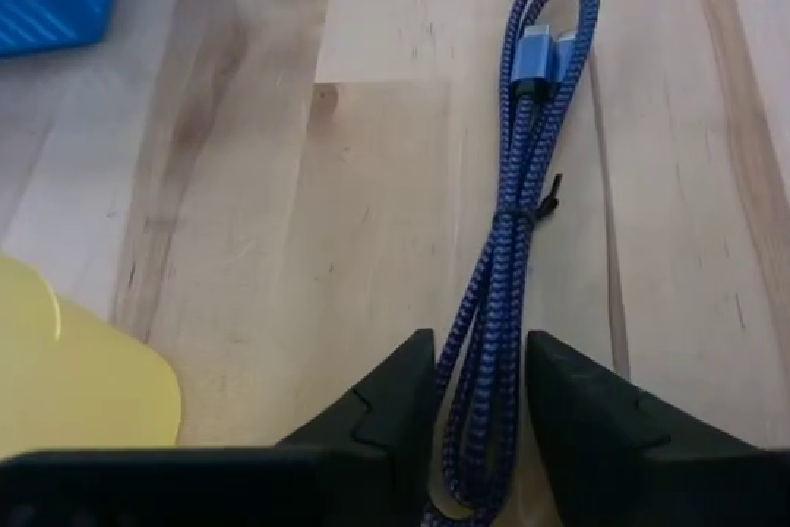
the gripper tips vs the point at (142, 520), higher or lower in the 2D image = higher
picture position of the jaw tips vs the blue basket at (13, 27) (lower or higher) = lower
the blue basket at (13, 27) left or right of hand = left
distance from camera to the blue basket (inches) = 6.0
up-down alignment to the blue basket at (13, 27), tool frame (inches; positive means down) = -3.0
